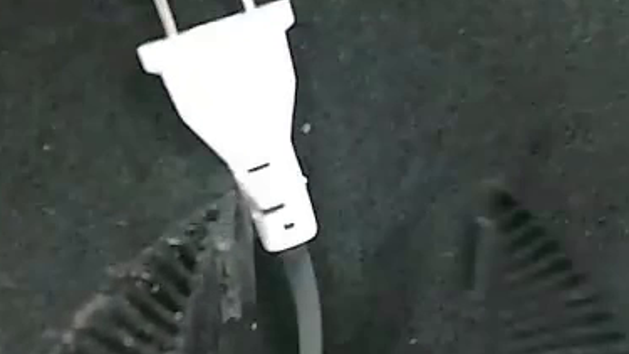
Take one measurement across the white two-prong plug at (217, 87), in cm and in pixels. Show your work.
True size ≈ 1.9 cm
Endpoints: (168, 93), (294, 79)
Size in the image = sqrt((294 - 168)^2 + (93 - 79)^2) = 127 px
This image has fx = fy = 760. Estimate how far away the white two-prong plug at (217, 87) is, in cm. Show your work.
Depth = focal length * true size / size in the image = 760 * 1.9 / 127 = 11.4 cm
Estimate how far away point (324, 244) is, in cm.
14.1
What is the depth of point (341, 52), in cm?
13.2
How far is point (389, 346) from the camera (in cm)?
15.0
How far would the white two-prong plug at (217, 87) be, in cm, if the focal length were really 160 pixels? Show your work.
Depth = focal length * true size / size in the image = 160 * 1.9 / 127 = 2.4 cm
